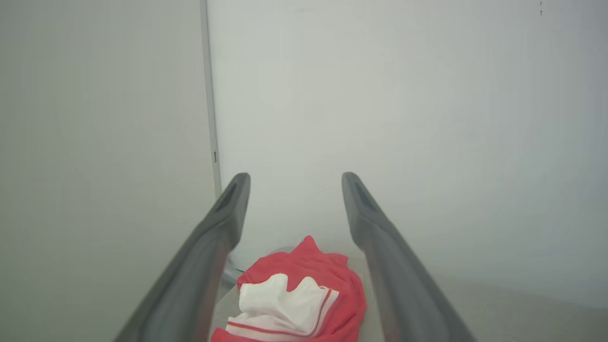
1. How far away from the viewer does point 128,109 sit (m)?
It's about 0.539 m away.
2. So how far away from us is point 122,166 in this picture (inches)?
I'd say 21.2 in.
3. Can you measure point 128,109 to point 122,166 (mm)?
Somewhere around 134 mm.
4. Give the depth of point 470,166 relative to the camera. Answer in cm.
It's 52.8 cm away.
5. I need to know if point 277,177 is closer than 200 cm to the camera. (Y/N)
Y.
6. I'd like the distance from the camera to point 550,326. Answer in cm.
It's roughly 30.6 cm from the lens.
